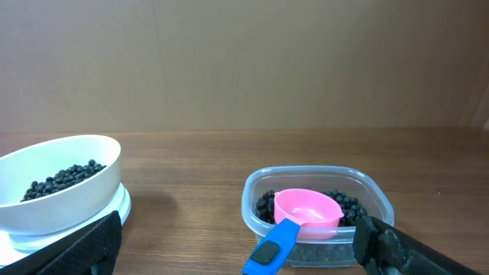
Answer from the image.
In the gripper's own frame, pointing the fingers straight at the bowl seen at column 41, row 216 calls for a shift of 21.3 cm left and 11.4 cm down.
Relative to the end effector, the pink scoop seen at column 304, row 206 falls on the right.
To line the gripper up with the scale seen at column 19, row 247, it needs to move 25.7 cm left.
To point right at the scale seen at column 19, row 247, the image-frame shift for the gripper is down.
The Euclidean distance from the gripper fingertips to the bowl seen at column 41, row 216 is 27.4 cm.
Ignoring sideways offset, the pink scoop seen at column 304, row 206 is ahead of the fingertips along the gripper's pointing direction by 17.2 cm.
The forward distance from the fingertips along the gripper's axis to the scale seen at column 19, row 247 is 13.1 cm.
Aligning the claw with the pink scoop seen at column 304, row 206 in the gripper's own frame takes 7.6 cm right and 13.5 cm down.
